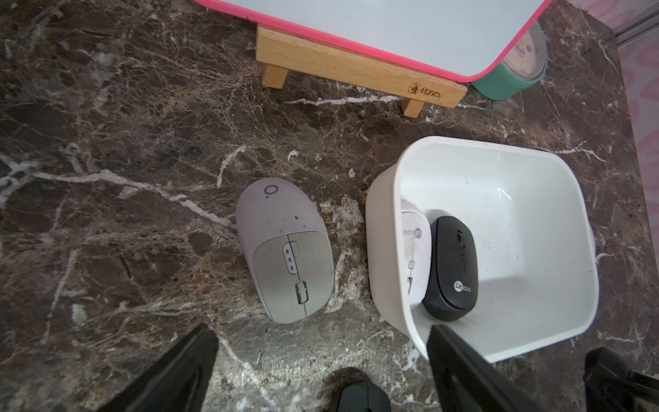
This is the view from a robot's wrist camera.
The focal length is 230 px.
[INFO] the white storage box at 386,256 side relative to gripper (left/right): right
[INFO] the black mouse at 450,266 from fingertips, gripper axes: 12.1 cm to the right / 5.8 cm down / 10.6 cm forward
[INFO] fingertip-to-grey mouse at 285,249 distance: 7.3 cm
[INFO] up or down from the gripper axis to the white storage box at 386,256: down
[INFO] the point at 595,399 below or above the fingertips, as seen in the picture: below
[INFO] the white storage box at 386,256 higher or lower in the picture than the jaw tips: higher
